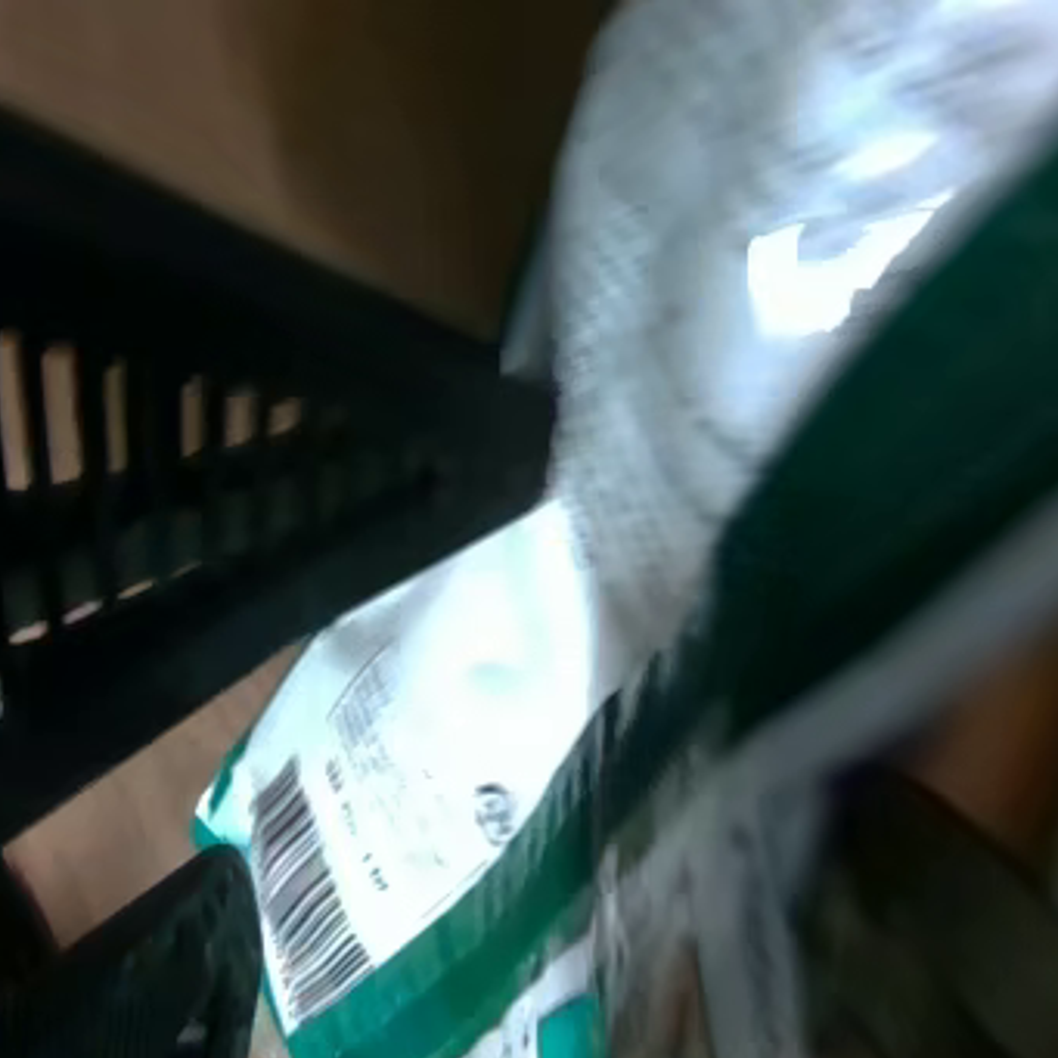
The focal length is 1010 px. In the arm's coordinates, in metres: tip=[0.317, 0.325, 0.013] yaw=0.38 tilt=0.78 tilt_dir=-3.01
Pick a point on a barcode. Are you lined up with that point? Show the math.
Barcode: at (293, 898)
Going straight down, the gripper lands at: (746, 826)
Gap right in the image ≈ -0.088 m
Gap up in the image ≈ -0.046 m
Image right, in the arm's axes = (cos(yaw), sin(yaw)) = (cos(0.38), sin(0.38)) = (0.929, 0.371)
Image up, in the arm's axes = (-sin(yaw), cos(yaw)) = (-0.371, 0.929)
Move = gap right · image right + gap up · image up = -0.088 · (0.929, 0.371) + (-0.046) · (-0.371, 0.929) = (-0.065, -0.075) m
Target = tip + move = (0.317, 0.325) + (-0.065, -0.075) = (0.252, 0.250) m
Length of the move = √((-0.065)² + (-0.075)²) = 0.099 m
Lined up (within 0.02 m)? 0.099 ≥ 0.02, so no
